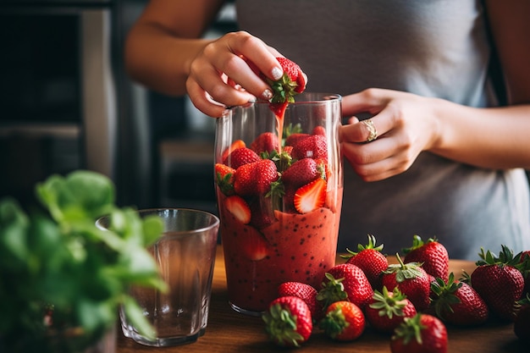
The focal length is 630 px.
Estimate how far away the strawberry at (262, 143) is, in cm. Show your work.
Endpoints: (250, 145), (278, 144)
Real size ≈ 3.4 cm
Apparent size = √((278 − 250)² + (145 − 144)²) = 28 px
Depth = focal length × real size / apparent size = 630 × 3.4 / 28 = 76.5 cm
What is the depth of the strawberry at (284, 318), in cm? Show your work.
Endpoints: (262, 318), (312, 318)
Real size ≈ 5.0 cm
Apparent size = 312 − 262 = 50 px
Depth = focal length × real size / apparent size = 630 × 5.0 / 50 = 63.0 cm
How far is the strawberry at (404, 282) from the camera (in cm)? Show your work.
Endpoints: (383, 270), (430, 303)
Real size ≈ 6.3 cm
Apparent size = √((430 − 383)² + (303 − 270)²) = 57 px
Depth = focal length × real size / apparent size = 630 × 6.3 / 57 = 69.6 cm
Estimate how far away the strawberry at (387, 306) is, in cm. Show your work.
Endpoints: (369, 322), (405, 296)
Real size ≈ 4.7 cm
Apparent size = √((405 − 369)² + (322 − 296)²) = 44 px
Depth = focal length × real size / apparent size = 630 × 4.7 / 44 = 67.3 cm
